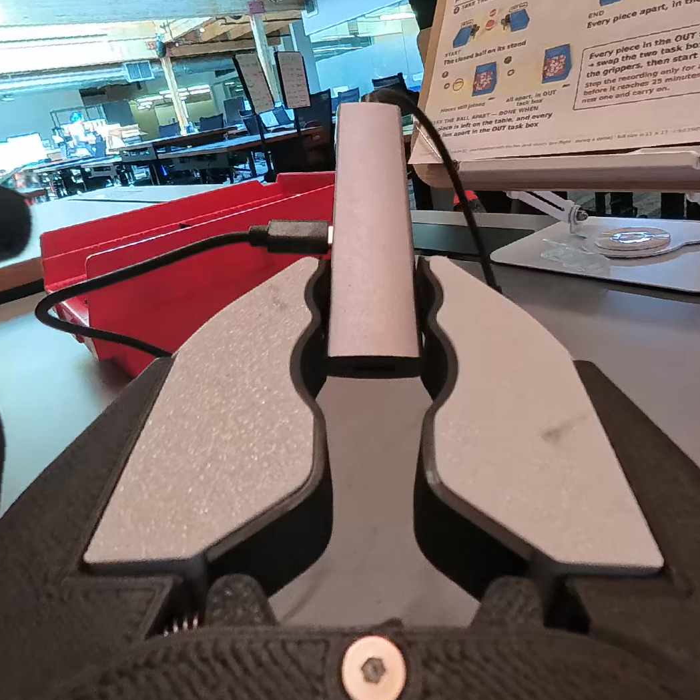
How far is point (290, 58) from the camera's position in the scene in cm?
308.5

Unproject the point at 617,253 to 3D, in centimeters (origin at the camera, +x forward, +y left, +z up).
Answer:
(45.4, -23.5, 8.7)

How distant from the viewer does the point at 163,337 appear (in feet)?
1.403

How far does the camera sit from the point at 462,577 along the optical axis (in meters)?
0.077

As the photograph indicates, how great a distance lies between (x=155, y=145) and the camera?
4282 mm

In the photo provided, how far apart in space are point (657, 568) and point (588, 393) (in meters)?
0.029

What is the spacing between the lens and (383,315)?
0.119 metres

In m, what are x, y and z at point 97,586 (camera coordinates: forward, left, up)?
(0.065, 0.028, -0.026)

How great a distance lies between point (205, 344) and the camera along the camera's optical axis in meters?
0.099

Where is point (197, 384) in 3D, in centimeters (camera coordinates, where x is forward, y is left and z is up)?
(9.0, 2.5, -0.5)

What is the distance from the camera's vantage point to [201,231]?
1.369 ft

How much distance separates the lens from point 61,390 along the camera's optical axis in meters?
0.437

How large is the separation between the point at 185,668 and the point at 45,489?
0.035m

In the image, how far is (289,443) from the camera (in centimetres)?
8.0
